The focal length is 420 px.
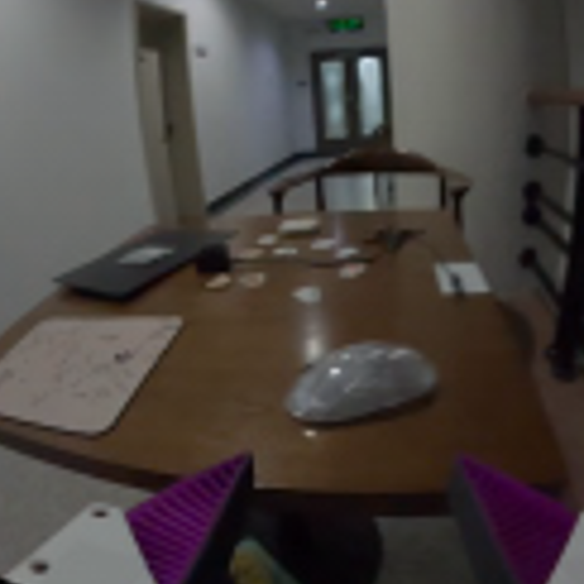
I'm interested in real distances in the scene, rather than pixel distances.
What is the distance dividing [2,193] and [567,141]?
2.753 metres

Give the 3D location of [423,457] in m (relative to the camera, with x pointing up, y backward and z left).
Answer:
(-0.118, -0.272, -0.091)

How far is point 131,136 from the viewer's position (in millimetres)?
2858

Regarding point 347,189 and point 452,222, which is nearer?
point 452,222

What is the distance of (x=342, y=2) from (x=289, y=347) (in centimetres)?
644.5

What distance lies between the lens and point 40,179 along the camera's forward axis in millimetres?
2000

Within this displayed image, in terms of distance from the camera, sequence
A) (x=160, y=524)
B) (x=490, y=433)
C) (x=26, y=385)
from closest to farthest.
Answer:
(x=160, y=524), (x=490, y=433), (x=26, y=385)

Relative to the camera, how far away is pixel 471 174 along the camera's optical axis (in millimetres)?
1567

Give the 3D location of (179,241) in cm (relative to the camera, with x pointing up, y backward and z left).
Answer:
(10.2, -82.2, 22.8)

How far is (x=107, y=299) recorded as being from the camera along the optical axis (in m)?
0.617

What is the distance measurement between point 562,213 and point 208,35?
13.231 ft

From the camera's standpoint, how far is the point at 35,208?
1.994 meters

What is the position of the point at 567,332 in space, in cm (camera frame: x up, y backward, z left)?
(-12.7, -115.1, -89.0)

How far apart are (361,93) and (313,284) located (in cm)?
711.8

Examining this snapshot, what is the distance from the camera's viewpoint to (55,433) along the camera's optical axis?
0.339 m

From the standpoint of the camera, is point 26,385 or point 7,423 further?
point 26,385

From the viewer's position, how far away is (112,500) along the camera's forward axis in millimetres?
1170

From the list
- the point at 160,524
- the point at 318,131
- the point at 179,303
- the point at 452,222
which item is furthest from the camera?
the point at 318,131

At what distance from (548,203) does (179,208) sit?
11.898ft

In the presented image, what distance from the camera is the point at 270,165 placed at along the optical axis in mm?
6221

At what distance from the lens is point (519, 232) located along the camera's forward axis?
1.589 m

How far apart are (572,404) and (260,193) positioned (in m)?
4.604

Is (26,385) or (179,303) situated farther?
(179,303)
